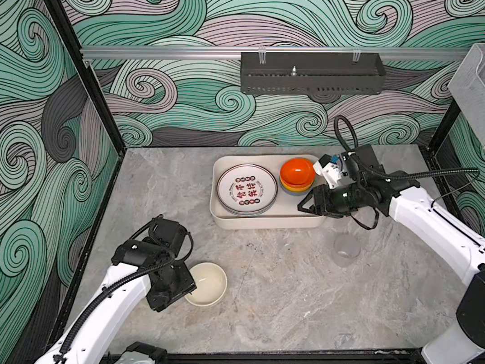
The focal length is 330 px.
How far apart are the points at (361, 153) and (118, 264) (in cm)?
49.2
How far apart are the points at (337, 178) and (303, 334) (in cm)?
40.1
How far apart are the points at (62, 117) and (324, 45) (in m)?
0.790
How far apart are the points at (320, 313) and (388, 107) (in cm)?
73.3
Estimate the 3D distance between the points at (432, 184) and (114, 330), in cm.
106.5
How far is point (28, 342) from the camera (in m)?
0.787
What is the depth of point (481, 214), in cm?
102.6
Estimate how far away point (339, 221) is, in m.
1.047
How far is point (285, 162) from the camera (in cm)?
110.8
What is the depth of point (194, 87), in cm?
110.1
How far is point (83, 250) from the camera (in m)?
1.024
